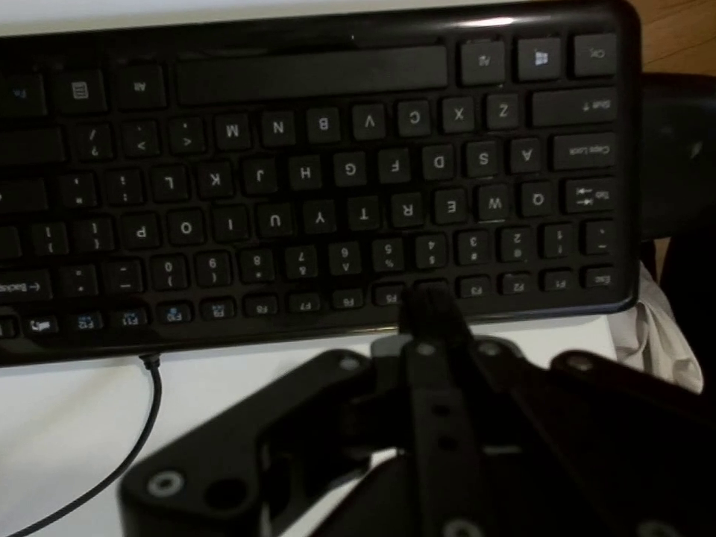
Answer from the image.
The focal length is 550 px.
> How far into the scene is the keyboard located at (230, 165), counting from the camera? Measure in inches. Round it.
~9 inches
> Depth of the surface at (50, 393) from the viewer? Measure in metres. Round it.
~0.26 metres
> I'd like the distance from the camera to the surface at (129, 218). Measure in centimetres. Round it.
~23 centimetres
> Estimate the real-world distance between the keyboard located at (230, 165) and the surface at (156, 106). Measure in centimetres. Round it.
~4 centimetres
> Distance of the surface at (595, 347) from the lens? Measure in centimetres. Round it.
~29 centimetres
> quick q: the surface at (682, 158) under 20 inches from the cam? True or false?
true
